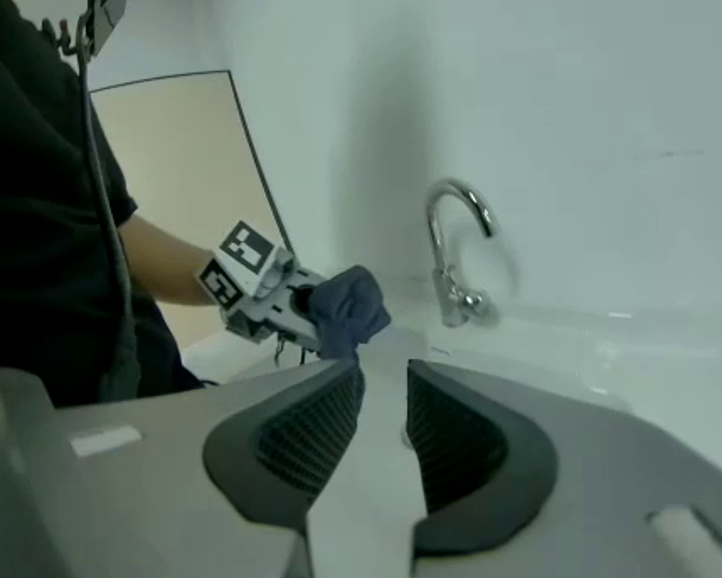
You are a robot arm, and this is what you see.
Operator: How far back from the lens is the spot at (239, 277)? (in inches)
Robot: 9.8
Operator: How far back from the lens is the spot at (495, 358)? (in inches)
Robot: 14.9
Operator: How far back from the lens is the spot at (615, 312)? (in inches)
Robot: 10.8
Operator: How far back from the lens is the spot at (559, 250)? (in inches)
Robot: 12.1
Operator: How far back from the lens is the spot at (445, 71)? (in inches)
Robot: 11.7
